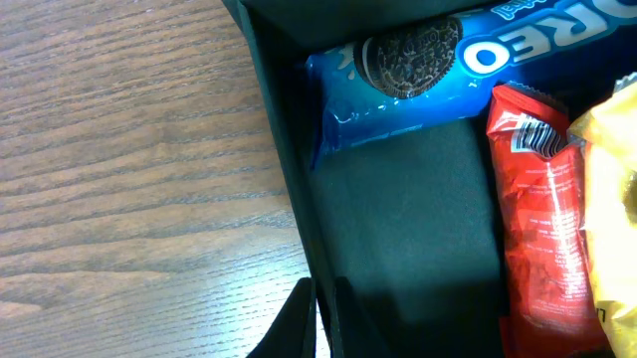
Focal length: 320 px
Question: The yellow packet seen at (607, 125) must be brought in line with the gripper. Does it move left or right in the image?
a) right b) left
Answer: b

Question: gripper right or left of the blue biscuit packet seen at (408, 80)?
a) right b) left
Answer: b

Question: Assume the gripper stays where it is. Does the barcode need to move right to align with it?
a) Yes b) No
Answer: b

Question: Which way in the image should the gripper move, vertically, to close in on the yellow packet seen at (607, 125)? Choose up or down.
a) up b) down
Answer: a

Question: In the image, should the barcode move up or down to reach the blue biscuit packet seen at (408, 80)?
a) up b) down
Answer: a

